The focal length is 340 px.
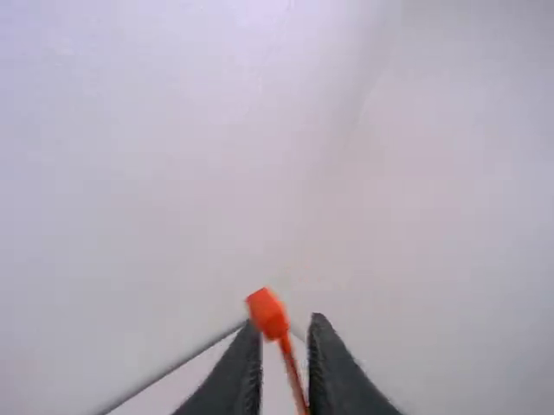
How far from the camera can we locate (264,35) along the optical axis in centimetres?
46.9

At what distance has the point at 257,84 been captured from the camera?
1.661 feet

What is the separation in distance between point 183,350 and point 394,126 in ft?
2.371

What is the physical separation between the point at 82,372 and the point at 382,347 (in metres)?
0.704

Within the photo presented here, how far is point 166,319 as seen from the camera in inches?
23.88

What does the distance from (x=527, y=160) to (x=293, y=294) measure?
680 mm

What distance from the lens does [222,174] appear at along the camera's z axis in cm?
54.2

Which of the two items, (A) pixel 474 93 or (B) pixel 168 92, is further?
(A) pixel 474 93

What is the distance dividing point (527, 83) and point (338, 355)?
881mm

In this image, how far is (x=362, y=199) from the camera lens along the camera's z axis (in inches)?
35.44

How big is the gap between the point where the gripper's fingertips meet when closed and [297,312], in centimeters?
95.8

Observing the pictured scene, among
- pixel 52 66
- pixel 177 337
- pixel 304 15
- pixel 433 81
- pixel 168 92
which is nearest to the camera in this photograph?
pixel 52 66

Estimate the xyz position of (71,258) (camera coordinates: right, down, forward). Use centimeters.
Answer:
(-24.2, 5.5, 38.1)

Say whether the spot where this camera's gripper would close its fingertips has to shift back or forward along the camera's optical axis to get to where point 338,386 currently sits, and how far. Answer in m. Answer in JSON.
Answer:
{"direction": "back", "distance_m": 0.037}

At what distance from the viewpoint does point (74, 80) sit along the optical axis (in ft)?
0.979

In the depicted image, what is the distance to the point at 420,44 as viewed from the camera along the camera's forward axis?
0.811 metres

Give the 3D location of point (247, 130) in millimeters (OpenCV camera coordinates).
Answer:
(-59, -129, 539)

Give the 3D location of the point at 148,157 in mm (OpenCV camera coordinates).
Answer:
(-164, -64, 406)

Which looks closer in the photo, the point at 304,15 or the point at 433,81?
the point at 304,15

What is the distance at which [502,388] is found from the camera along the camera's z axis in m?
0.776

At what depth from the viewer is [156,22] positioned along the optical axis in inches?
13.16

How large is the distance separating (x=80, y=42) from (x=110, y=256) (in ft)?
0.823

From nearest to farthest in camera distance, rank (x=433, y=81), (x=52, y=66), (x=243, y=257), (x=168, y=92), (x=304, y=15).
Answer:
(x=52, y=66), (x=168, y=92), (x=304, y=15), (x=243, y=257), (x=433, y=81)

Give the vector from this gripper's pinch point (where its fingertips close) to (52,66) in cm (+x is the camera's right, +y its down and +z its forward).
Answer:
(-19.5, -15.6, 18.6)

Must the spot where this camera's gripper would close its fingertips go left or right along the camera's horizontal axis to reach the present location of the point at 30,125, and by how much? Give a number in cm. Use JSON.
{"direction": "left", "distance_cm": 21.8}

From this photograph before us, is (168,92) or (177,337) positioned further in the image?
(177,337)

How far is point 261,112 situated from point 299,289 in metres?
0.605
